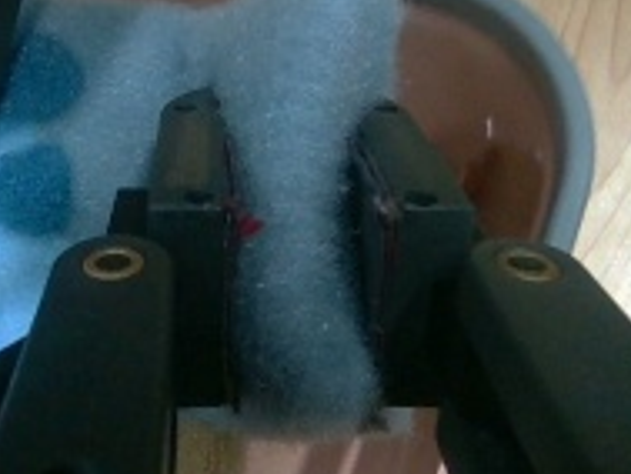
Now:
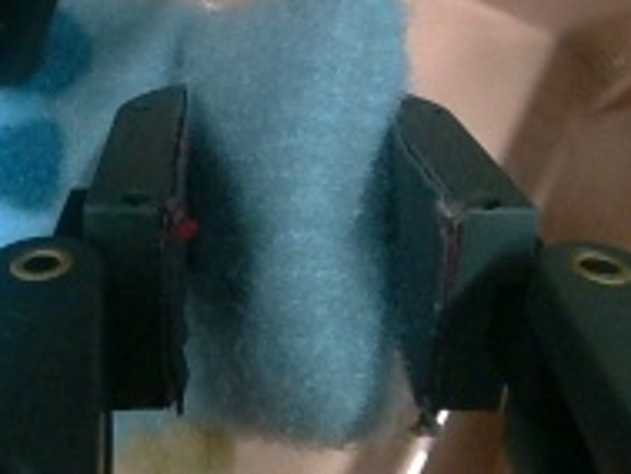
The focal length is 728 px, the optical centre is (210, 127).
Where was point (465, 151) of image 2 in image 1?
on the gripper
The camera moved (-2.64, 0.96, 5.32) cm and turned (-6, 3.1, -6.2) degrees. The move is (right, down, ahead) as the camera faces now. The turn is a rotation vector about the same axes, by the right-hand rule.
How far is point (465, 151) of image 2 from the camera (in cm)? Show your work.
Same point in image 1: it moves with the camera, so can't triangulate
Depth ≈ 8.2 cm
